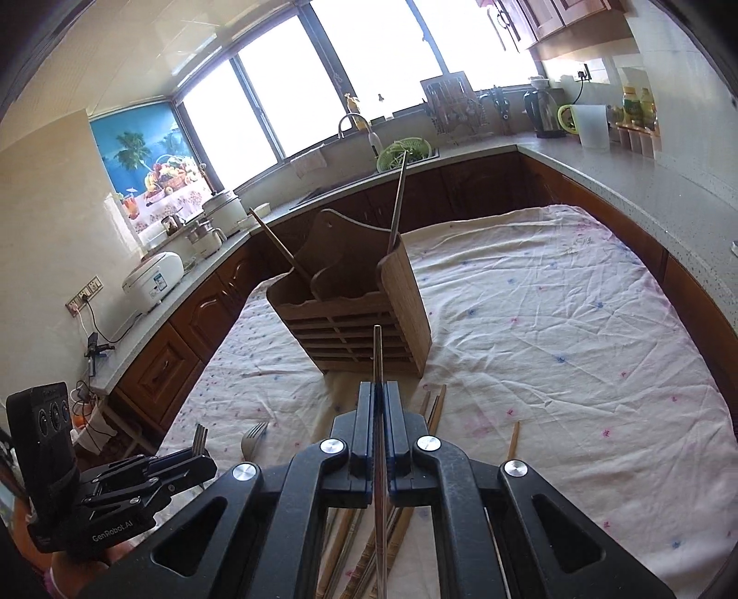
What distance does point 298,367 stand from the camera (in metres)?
0.404

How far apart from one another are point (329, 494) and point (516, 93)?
1.814 meters

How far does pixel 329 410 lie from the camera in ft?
1.029

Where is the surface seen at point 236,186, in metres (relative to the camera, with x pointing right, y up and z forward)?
(-1.172, 1.096, 2.020)

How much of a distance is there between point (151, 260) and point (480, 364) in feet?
4.849

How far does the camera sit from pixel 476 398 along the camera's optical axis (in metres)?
0.257

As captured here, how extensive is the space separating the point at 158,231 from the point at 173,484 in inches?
75.67

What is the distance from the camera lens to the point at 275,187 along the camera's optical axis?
71.48 inches

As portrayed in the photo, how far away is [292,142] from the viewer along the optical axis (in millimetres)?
1765

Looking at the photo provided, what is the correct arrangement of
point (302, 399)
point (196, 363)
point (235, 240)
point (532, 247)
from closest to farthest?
point (302, 399)
point (532, 247)
point (196, 363)
point (235, 240)

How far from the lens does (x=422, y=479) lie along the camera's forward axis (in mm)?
70

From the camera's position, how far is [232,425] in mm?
351

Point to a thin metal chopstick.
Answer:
[377, 360]

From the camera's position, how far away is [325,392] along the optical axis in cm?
34.1

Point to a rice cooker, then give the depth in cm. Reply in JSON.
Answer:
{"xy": [152, 281], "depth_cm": 105.2}

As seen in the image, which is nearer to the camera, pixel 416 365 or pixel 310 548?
pixel 310 548

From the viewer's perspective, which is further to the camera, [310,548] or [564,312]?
[564,312]

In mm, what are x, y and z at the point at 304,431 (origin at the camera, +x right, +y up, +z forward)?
(-81, -133, 302)

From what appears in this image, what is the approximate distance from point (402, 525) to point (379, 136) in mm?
1802
